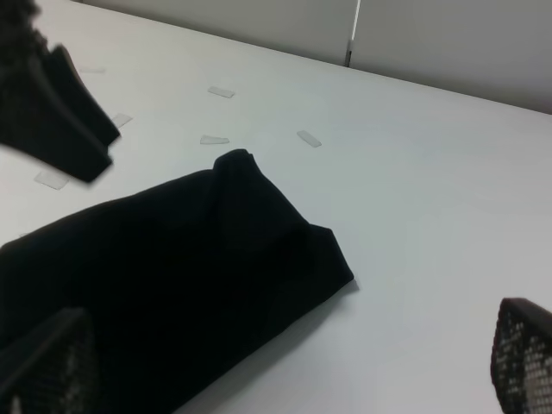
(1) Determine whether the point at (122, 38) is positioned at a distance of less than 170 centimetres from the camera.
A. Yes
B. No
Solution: A
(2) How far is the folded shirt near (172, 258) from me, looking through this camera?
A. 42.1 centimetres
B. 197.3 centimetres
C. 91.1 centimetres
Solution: A
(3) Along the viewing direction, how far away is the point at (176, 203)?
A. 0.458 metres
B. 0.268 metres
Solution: A
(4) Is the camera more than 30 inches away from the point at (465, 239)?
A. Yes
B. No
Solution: B
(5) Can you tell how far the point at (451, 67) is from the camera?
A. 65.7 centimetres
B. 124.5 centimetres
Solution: A
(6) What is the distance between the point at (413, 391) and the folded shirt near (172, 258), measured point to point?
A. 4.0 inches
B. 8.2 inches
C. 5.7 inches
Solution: B
